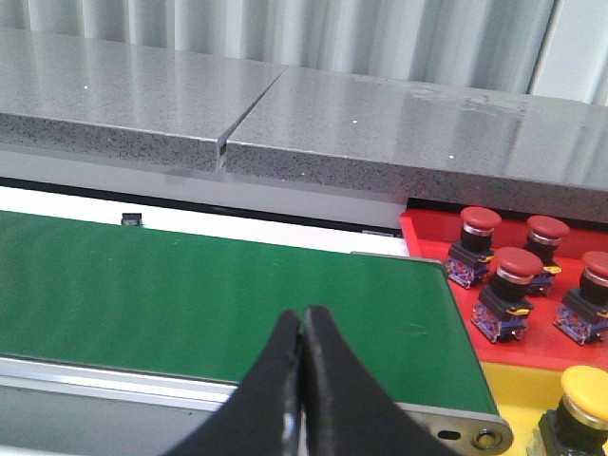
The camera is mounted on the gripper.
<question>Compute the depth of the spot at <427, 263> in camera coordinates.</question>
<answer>~37.8 centimetres</answer>
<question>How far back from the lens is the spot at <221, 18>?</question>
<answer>~106.3 centimetres</answer>
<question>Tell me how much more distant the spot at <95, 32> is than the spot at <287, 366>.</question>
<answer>~101.1 centimetres</answer>
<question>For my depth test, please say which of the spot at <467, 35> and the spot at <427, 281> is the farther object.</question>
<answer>the spot at <467, 35></answer>
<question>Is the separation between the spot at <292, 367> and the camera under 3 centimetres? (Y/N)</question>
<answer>N</answer>
